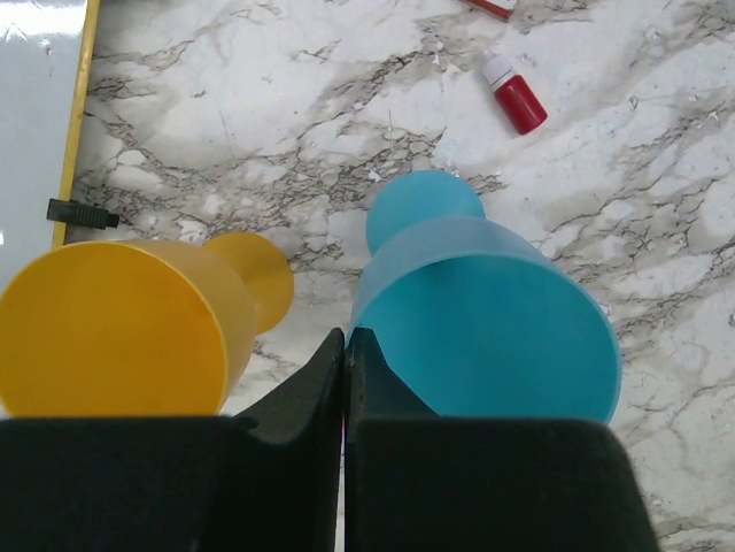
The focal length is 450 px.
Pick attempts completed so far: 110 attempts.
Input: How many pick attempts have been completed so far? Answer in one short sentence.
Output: 110 attempts have been completed so far.
Input: Please estimate how far the small red bottle at (519, 102) lies from the spot at (260, 271).
Output: 204 millimeters
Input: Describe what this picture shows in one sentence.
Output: A dark gripper is seen over a white and grey marbled surface with a yellow cup, a blue cup and a small red bottle with a white cap.
Input: How far back from the lens is the spot at (260, 271)?
Output: 311 millimeters
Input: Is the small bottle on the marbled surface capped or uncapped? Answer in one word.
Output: Capped
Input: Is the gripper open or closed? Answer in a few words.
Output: The gripper is closed.
